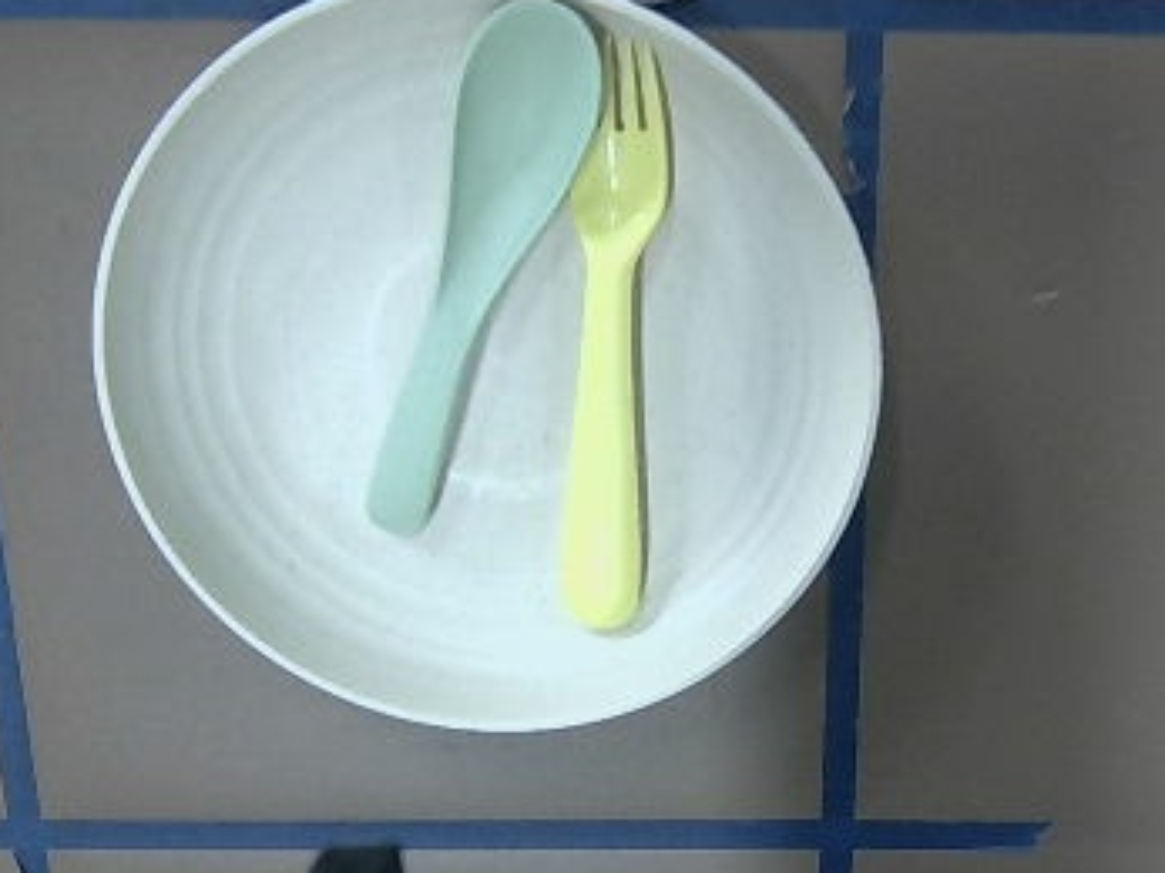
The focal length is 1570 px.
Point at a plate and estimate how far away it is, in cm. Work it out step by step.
Location: (276, 226)
Endpoints: (95, 350), (877, 350)
Span in the image = 877 - 95 = 782 px
Real span: about 19.9 cm
Distance = focal length * real span / span in the image = 1570 * 19.9 / 782 = 40.0 cm
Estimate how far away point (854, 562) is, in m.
0.448
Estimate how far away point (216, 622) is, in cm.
44.9
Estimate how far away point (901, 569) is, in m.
0.449
